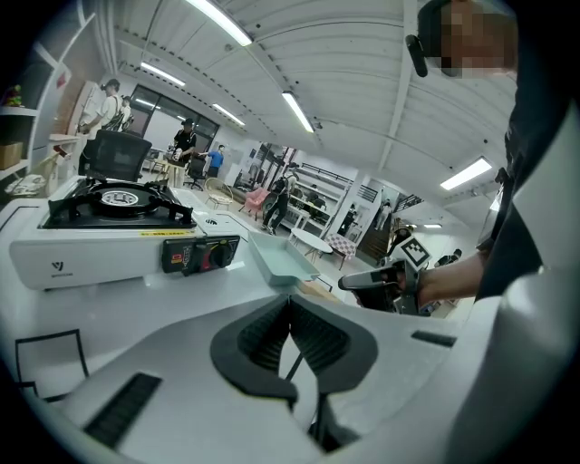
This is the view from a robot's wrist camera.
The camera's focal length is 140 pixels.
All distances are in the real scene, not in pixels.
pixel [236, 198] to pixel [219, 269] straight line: 4.69 m
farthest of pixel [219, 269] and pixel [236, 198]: Pixel [236, 198]
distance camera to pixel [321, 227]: 3.61 m
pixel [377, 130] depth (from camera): 2.02 m
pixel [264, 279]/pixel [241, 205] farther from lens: Pixel [241, 205]
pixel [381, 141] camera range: 2.24 m
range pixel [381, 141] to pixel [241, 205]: 4.16 m
